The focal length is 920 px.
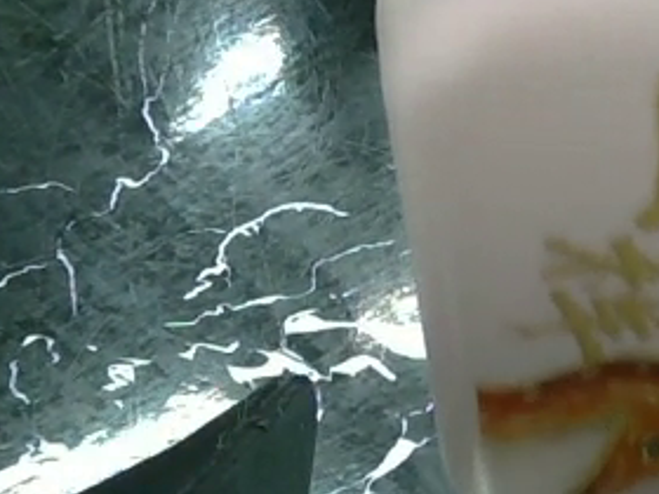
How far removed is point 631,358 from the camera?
0.228 feet

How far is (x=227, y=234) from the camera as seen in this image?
7.27 inches

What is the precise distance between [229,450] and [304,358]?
0.308ft

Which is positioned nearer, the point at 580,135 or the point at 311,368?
the point at 580,135

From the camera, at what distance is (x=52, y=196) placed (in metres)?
0.184

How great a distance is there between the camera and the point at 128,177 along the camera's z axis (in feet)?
0.588

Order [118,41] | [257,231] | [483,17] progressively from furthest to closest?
[257,231] → [118,41] → [483,17]

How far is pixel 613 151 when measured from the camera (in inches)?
2.28

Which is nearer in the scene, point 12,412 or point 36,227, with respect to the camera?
point 36,227

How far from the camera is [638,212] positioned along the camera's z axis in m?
0.061

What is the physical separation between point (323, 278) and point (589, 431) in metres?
0.116

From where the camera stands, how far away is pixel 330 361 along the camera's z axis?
20.4 cm

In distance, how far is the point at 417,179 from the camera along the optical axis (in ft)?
0.208

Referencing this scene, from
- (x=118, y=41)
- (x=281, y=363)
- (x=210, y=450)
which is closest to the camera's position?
(x=210, y=450)

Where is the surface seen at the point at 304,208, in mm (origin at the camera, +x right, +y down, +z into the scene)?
(-4, -7, 179)

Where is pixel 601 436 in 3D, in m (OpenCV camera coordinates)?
(0.023, 0.016, 0.076)

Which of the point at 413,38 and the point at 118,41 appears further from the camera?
the point at 118,41

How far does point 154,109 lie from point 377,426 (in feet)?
0.297

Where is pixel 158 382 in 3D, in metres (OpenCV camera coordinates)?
(-0.037, 0.030, 0.213)

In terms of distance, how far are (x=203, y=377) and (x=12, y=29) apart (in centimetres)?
8.4

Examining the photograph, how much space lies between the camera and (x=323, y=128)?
0.168 metres

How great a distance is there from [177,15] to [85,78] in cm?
2.1
